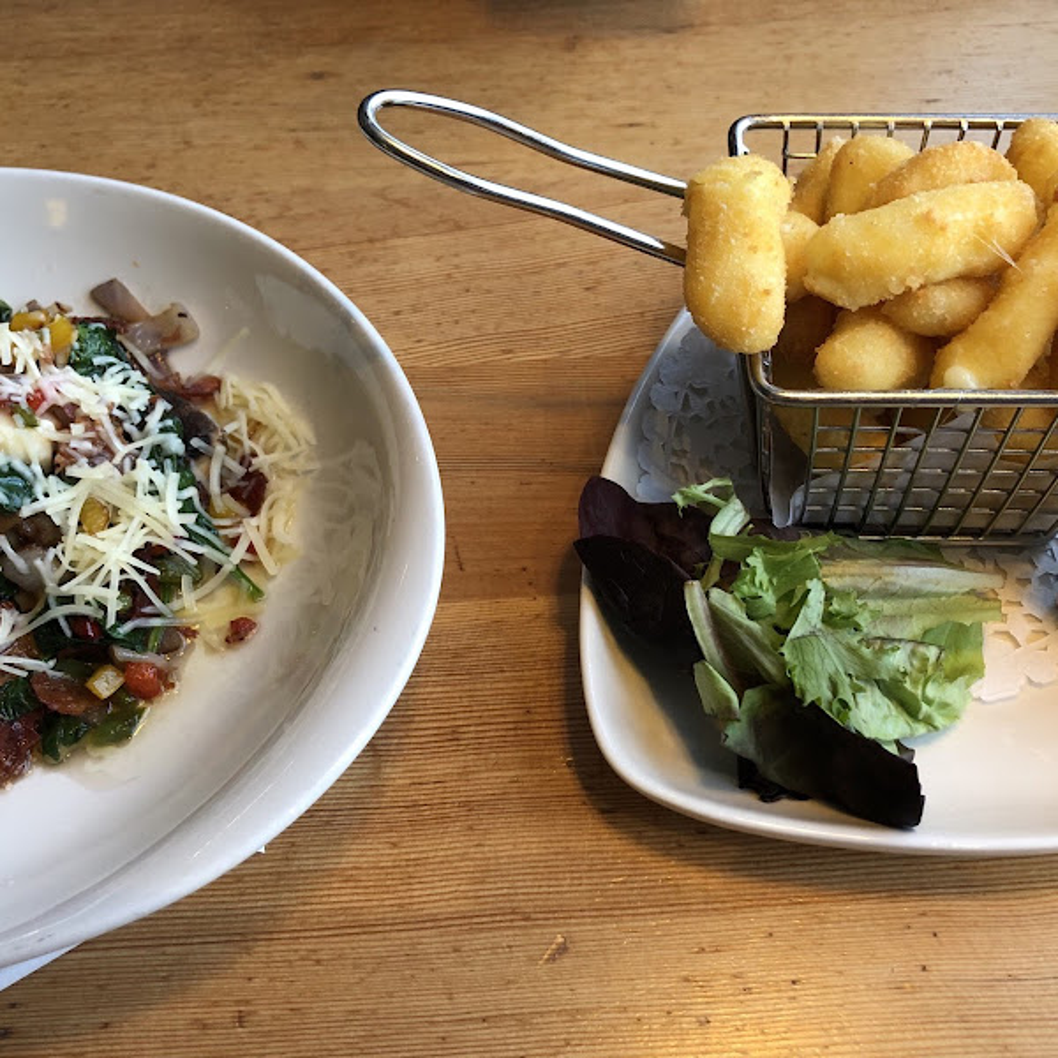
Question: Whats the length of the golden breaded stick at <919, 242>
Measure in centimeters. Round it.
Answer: Best guess, 7 centimeters.

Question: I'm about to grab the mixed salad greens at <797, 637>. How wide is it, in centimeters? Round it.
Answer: Roughly 8 centimeters.

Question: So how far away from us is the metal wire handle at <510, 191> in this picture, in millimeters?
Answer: The metal wire handle at <510, 191> sits about 454 millimeters away.

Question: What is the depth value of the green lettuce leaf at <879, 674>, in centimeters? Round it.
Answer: 43 centimeters from the camera.

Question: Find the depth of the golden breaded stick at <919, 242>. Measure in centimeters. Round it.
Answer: I'd say 44 centimeters.

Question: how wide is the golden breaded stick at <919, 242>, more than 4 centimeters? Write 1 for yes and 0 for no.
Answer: 0

